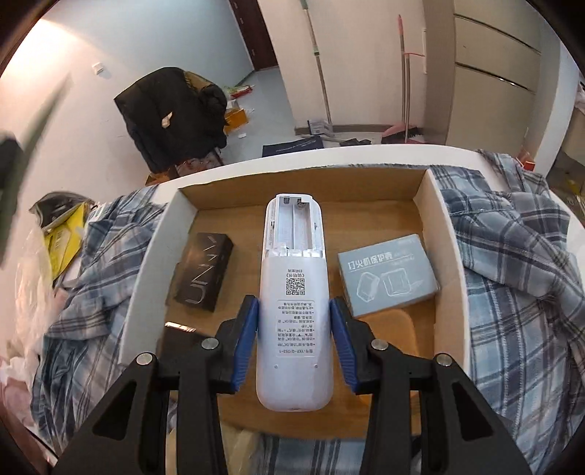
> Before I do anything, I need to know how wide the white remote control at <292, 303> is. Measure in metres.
0.035 metres
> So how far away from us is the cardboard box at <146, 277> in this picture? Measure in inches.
The camera is 6.6 inches from the cardboard box at <146, 277>.
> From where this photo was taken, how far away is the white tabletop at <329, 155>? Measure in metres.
Roughly 0.253 metres.
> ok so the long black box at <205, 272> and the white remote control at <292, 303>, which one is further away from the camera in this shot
the long black box
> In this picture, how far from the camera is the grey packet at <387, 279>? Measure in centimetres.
The grey packet at <387, 279> sits about 13.8 centimetres away.
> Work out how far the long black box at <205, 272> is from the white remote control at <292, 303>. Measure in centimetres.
I'd say 9.9 centimetres.
